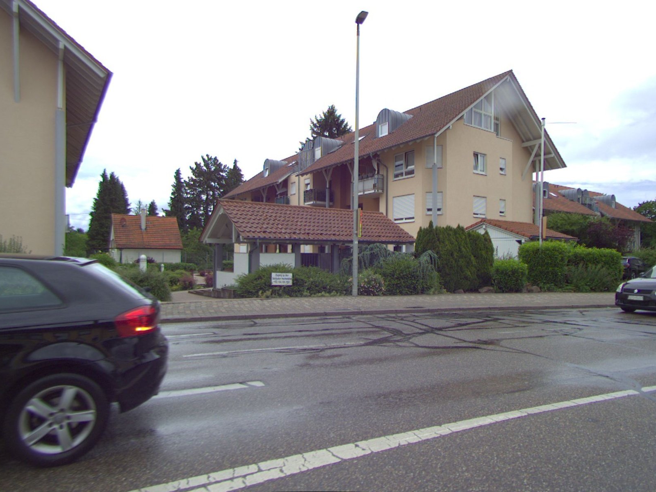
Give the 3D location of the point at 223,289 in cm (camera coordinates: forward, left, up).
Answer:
(1396, 364, -146)

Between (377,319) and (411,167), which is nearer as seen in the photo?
(377,319)

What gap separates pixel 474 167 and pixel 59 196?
23256 mm

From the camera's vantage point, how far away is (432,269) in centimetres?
1502

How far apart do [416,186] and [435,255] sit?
1046cm

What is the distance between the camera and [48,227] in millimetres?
15171

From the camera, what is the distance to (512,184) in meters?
30.4

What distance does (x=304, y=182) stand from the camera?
1439 inches

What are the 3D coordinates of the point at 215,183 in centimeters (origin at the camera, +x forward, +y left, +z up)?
(7416, 2075, 1111)

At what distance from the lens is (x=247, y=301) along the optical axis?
11.0 m

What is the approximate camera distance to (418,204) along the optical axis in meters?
25.2

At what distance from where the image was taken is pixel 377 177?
27773 mm

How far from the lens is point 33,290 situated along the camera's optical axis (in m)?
2.84

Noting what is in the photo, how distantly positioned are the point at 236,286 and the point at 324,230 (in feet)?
14.5

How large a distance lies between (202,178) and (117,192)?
14040 millimetres

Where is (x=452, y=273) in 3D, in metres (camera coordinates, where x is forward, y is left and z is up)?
(16.28, -4.97, -1.07)

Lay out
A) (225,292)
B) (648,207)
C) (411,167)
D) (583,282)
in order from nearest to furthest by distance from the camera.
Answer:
(225,292), (583,282), (411,167), (648,207)

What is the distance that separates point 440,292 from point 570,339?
7011 millimetres

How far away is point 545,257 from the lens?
1700cm

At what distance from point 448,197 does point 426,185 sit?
1528 millimetres

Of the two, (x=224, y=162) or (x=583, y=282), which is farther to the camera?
(x=224, y=162)

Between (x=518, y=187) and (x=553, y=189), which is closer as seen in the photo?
(x=518, y=187)

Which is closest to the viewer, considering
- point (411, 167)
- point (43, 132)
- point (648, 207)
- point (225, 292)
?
point (225, 292)
